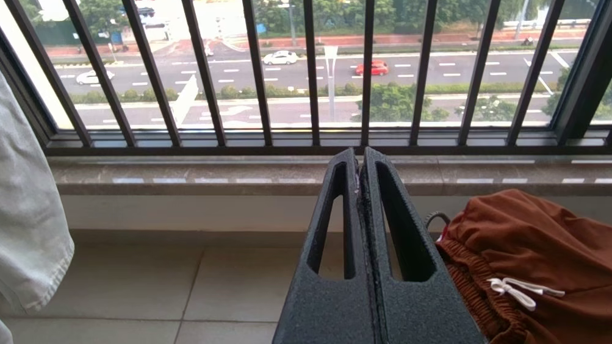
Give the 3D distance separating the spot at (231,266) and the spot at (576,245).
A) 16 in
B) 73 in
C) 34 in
C
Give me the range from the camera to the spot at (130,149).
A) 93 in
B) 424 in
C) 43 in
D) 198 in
C
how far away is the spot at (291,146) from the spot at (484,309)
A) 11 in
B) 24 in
B
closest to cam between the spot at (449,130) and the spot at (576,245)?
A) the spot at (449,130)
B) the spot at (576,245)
B
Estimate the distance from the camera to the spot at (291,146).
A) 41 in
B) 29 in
A
